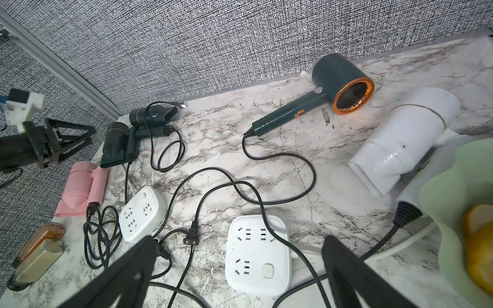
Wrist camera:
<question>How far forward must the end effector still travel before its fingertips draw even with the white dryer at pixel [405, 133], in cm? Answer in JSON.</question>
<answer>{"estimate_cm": 16.3}</answer>
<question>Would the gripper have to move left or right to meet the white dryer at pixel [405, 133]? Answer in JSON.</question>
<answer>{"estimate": "right"}</answer>
